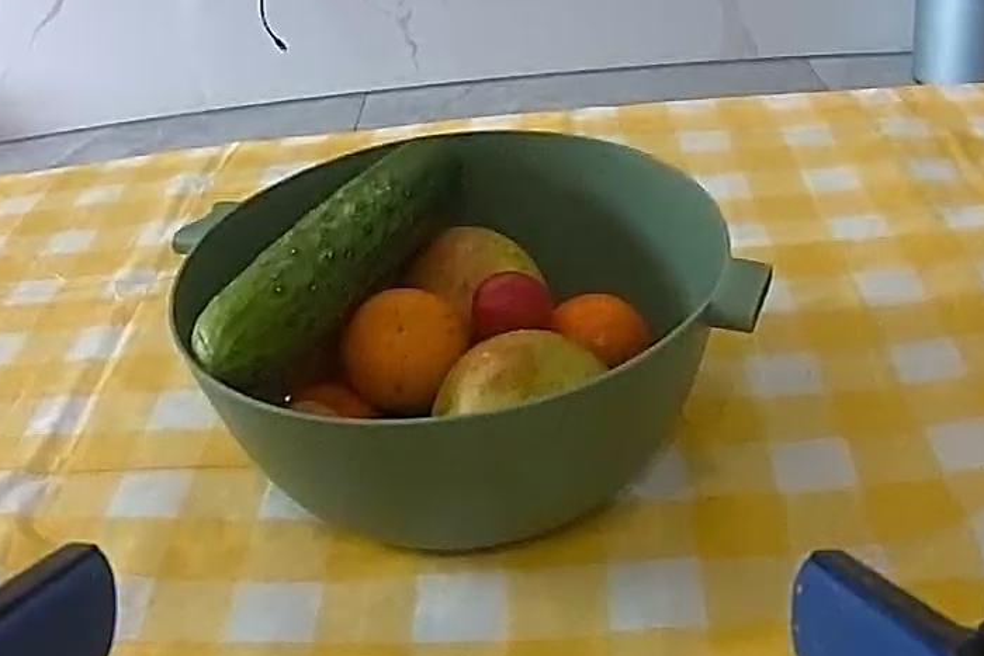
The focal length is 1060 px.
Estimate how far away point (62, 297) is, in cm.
53.6
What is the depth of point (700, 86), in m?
1.71
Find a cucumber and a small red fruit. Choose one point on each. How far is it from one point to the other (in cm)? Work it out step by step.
Cucumber: pixel (324, 257), depth ≈ 36.1 cm
Small red fruit: pixel (509, 301), depth ≈ 37.1 cm
Offset in the image plane ≈ 6.6 cm
Depth offset = 37.1 − 36.1 = 1.0 cm
Straight-line distance = √(offset in the image plane² + depth offset²) = √(6.6² + 1.0²) = 6.7 cm
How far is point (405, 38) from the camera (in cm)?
179.0
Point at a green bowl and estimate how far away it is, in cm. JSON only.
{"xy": [473, 468], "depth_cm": 29.8}
